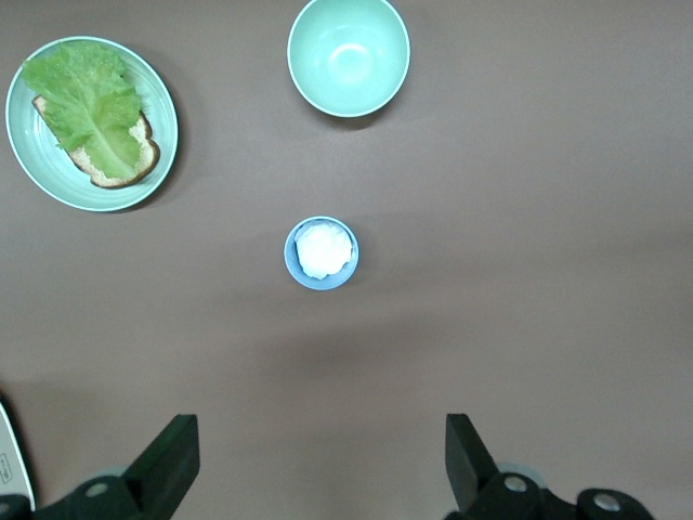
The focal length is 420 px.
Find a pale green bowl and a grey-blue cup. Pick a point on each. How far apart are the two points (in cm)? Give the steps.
Pale green bowl: pixel (349, 56), depth: about 49.6 cm
Grey-blue cup: pixel (322, 252), depth: about 51.9 cm
Difference across the image: about 23.5 cm
Depth difference = 51.9 - 49.6 = 2.3 cm
Total distance = sqrt(difference across the image^2 + depth difference^2) = sqrt(23.5^2 + 2.3^2) = 23.6 cm
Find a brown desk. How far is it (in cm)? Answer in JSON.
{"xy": [540, 271], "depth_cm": 55.4}
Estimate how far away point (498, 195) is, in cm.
53.6
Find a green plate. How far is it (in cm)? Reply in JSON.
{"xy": [38, 150], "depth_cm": 50.9}
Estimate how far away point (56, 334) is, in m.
0.56
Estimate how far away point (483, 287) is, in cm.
55.7
